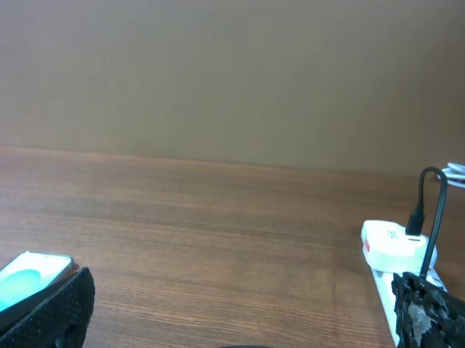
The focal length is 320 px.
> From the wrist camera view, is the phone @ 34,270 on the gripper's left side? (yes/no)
yes
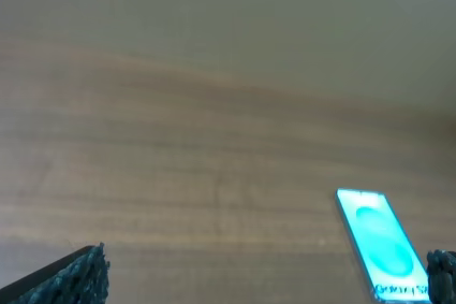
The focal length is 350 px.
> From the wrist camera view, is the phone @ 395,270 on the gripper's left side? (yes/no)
no
